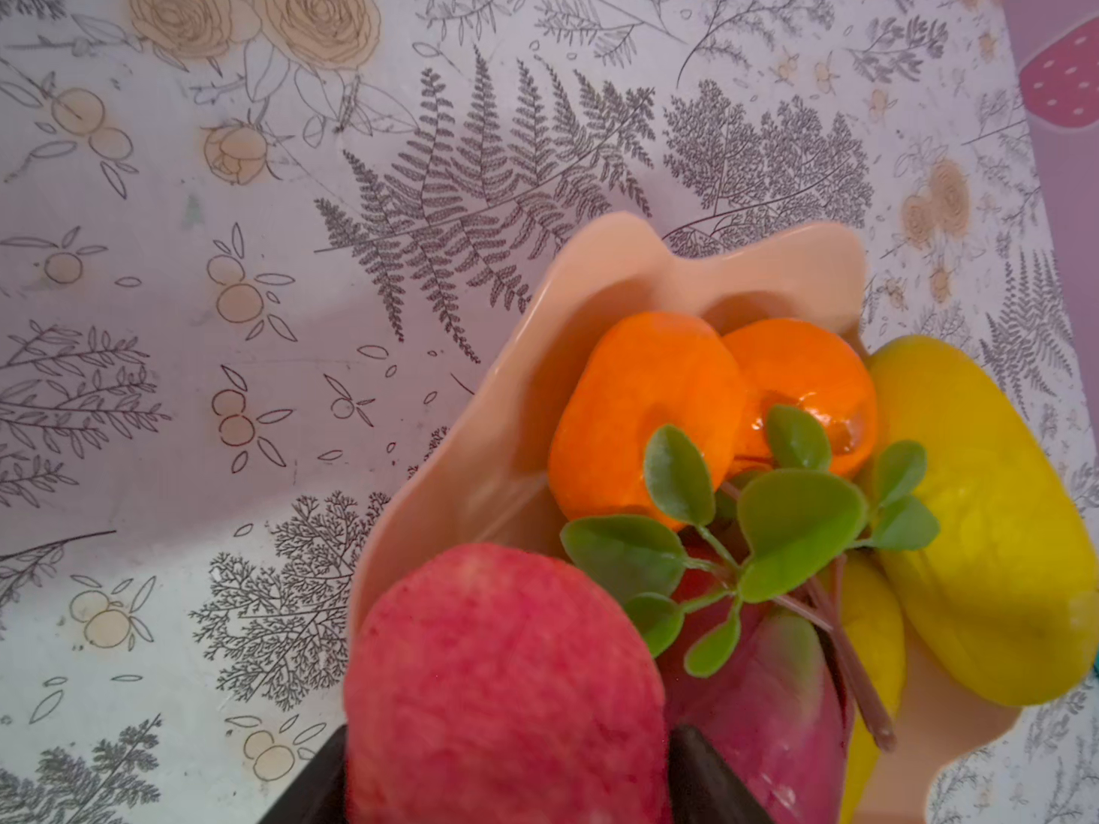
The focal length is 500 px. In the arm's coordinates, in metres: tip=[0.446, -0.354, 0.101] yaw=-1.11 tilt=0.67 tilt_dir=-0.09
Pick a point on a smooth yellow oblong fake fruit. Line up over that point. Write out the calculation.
Smooth yellow oblong fake fruit: pixel (999, 589)
Spot straight below the gripper: (519, 749)
Offset right in the image ≈ 0.174 m
Offset up in the image ≈ 0.016 m
Image right, in the arm's axes = (cos(yaw), sin(yaw)) = (cos(-1.11), sin(-1.11)) = (0.445, -0.896)
Image up, in the arm's axes = (-sin(yaw), cos(yaw)) = (0.896, 0.445)
Move = offset right · image right + offset up · image up = 0.174 · (0.445, -0.896) + 0.016 · (0.896, 0.445) = (0.092, -0.149) m
New position = tip + move = (0.446, -0.354) + (0.092, -0.149) = (0.538, -0.503) m
Distance to move = √(0.092² + (-0.149)²) = 0.175 m
Already lined up (within 0.02 m)? 0.175 ≥ 0.02, so no
